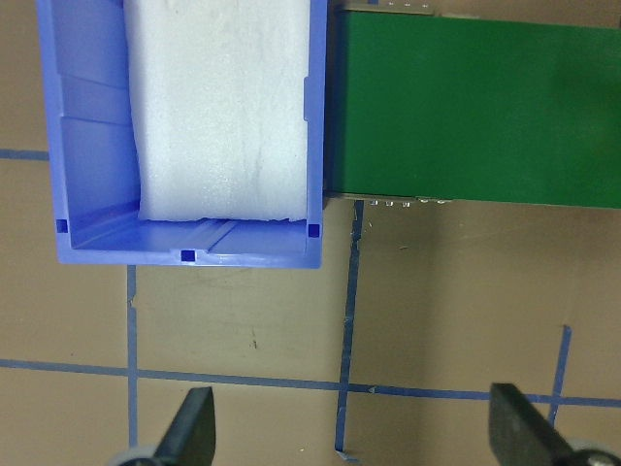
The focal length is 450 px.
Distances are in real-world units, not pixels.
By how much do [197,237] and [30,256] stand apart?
0.767 ft

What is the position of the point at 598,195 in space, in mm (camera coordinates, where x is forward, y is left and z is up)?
(389, -247, 32)

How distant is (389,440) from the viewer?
515 millimetres

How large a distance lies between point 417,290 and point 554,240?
15.0 centimetres

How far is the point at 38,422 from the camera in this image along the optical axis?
1.703 ft

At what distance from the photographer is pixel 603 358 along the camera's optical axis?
0.492 m

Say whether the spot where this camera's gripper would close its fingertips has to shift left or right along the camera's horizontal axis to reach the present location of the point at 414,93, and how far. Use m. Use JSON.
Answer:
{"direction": "right", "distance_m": 0.075}

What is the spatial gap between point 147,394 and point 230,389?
9.6cm

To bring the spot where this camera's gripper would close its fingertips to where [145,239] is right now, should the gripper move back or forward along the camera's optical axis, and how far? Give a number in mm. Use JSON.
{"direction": "forward", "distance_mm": 209}

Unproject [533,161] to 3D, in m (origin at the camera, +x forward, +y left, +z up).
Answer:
(0.389, -0.189, 0.061)

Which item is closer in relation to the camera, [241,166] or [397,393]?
[241,166]

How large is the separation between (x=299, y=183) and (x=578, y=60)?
0.257 m

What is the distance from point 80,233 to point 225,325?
0.194m

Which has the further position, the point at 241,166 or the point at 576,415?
the point at 576,415

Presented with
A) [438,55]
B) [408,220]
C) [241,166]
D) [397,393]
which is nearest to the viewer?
[438,55]

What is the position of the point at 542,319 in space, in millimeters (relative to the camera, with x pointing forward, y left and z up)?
(484, -246, -95)

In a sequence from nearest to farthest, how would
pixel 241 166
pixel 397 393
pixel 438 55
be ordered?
pixel 438 55 → pixel 241 166 → pixel 397 393

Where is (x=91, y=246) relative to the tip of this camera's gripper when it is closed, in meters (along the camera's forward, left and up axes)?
(0.189, 0.186, 0.048)

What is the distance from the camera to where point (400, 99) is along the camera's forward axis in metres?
0.389

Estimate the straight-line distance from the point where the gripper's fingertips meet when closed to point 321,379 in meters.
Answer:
0.357

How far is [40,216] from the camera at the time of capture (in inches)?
18.49

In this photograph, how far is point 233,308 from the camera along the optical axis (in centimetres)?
48.7

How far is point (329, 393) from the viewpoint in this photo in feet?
1.656

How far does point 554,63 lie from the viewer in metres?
0.372

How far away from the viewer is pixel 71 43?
0.334 metres

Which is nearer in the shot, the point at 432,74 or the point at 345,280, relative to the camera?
the point at 432,74

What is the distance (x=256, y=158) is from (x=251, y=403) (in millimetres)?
278
